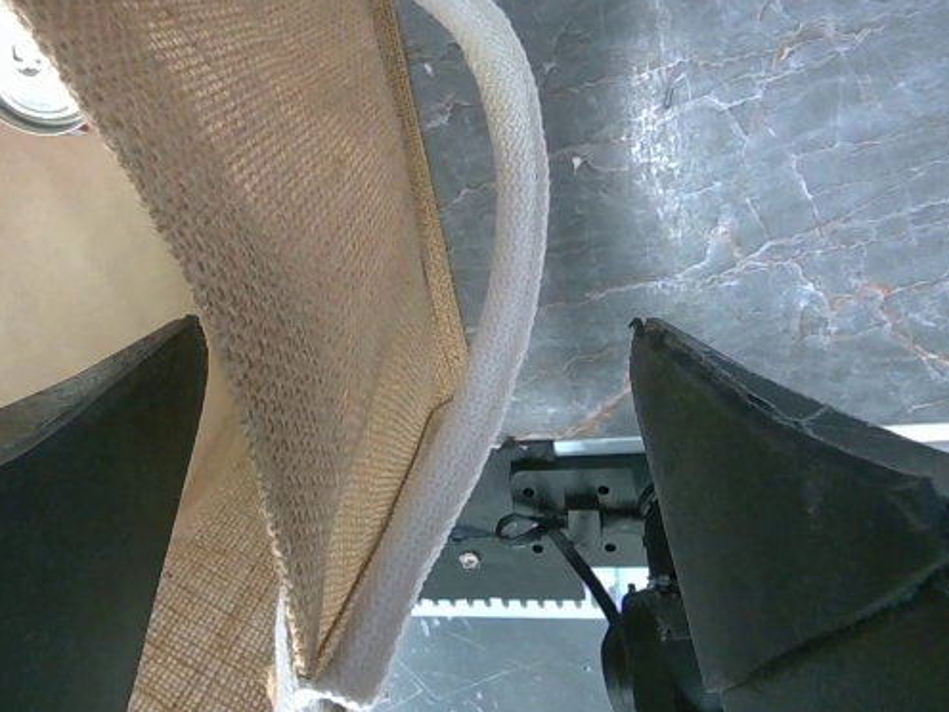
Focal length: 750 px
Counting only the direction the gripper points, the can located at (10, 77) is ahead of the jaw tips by 121 mm.
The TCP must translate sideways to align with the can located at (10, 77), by 135 mm left.
